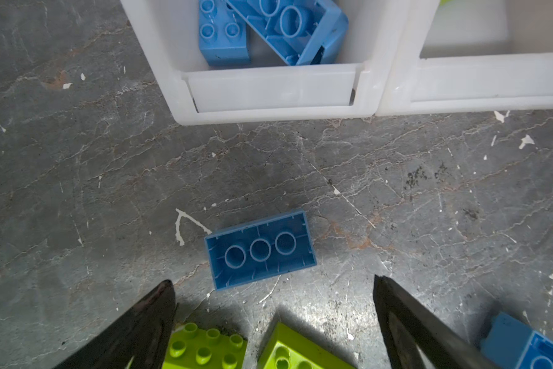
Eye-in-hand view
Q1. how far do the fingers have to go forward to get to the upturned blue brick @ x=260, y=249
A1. Close to 3.6 cm.

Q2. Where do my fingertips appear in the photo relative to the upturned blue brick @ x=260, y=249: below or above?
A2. The fingertips appear below the upturned blue brick @ x=260, y=249 in the photo.

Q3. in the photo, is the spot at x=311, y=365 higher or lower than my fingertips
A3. In the photo, the spot at x=311, y=365 appears lower than the fingertips.

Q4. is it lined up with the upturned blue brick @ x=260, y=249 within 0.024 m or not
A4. Yes

